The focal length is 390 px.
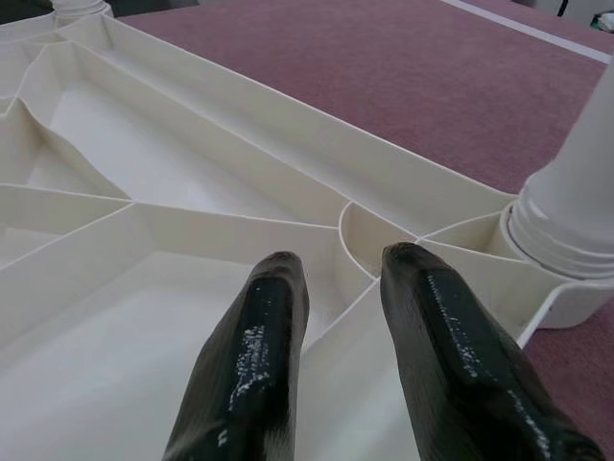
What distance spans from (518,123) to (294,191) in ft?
0.68

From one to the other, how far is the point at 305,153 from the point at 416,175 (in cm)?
7.9

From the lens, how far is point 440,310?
0.216ft

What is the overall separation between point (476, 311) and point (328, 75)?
13.06 inches

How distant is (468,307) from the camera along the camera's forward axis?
67mm

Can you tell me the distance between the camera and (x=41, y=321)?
6.53 inches

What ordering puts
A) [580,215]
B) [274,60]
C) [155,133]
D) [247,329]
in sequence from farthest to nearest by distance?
[274,60] → [155,133] → [580,215] → [247,329]

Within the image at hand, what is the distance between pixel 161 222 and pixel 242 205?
0.150ft

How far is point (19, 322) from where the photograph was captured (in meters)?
0.16

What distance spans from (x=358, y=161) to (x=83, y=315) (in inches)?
6.29

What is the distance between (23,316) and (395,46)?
40.3 centimetres

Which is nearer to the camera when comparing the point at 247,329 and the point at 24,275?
the point at 247,329

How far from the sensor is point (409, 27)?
46.7cm

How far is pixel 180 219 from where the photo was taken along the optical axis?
185 mm

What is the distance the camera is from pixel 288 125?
0.26m

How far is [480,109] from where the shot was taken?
32.2 centimetres

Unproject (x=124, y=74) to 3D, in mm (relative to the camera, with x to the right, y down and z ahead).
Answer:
(-141, -118, 294)

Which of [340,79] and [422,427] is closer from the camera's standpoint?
[422,427]

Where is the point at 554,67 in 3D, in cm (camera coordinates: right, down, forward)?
(24.5, -16.3, 39.0)

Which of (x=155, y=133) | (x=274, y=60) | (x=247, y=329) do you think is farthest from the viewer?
(x=274, y=60)

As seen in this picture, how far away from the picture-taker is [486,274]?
0.16 metres

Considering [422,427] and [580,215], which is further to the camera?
[580,215]

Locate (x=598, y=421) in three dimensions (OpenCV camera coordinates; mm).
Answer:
(106, 70, 143)
